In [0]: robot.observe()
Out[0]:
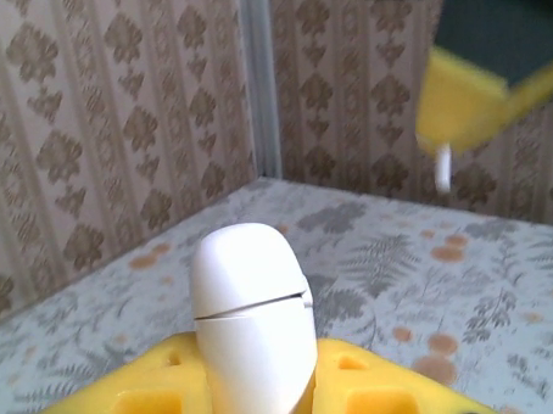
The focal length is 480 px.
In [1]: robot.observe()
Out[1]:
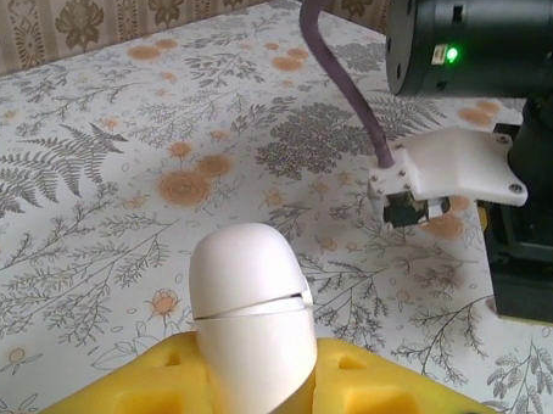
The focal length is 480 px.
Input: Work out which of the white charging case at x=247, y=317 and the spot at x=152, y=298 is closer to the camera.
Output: white charging case at x=247, y=317
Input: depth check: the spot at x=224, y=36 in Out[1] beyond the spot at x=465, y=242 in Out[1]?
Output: yes
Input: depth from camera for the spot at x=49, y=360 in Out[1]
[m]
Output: 0.271
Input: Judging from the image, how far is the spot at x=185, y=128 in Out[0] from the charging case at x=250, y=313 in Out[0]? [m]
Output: 0.758
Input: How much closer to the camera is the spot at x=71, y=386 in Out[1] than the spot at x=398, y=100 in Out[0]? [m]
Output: 0.524
